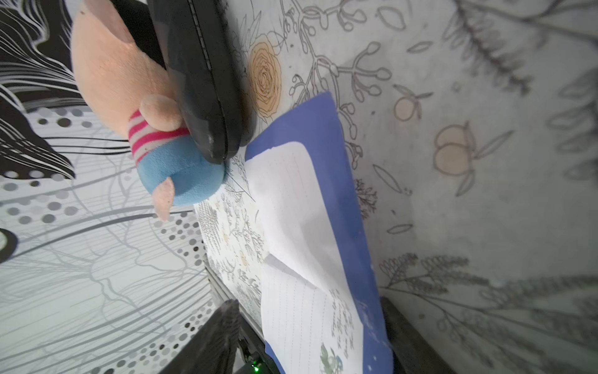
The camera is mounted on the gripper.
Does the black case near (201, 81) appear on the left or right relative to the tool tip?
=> left
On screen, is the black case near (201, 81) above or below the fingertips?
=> above
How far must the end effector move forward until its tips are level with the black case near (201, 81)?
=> 75 millimeters
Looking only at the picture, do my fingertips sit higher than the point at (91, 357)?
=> yes
